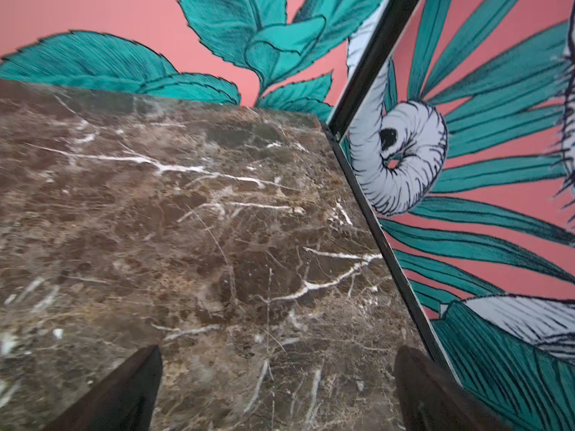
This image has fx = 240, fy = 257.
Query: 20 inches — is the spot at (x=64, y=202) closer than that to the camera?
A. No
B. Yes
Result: B
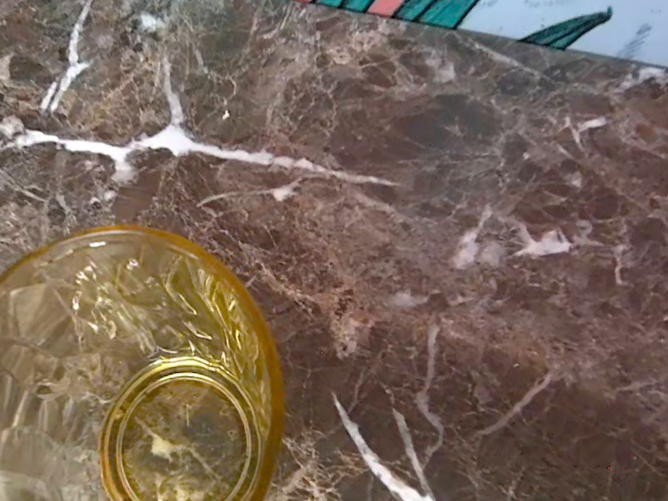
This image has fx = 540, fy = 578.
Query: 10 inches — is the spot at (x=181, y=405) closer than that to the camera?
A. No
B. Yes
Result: B
